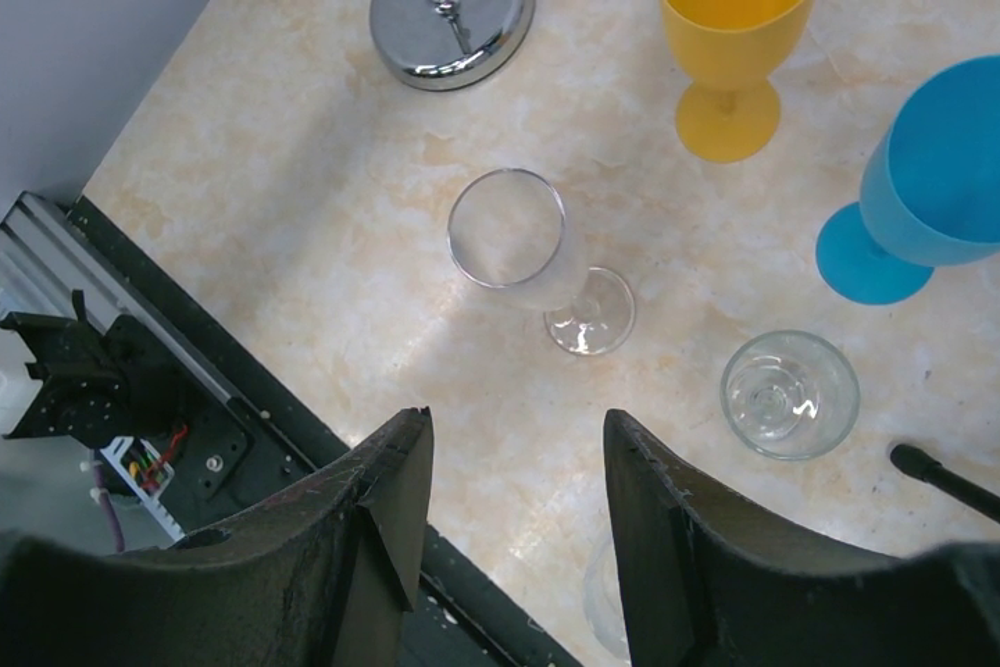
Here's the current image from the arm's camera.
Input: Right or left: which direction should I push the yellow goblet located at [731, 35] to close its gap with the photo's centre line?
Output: left
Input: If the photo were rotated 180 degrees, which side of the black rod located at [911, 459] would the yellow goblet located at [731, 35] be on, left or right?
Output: right
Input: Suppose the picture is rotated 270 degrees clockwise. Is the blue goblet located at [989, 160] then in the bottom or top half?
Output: top
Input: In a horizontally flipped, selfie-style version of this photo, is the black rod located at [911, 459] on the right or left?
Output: left
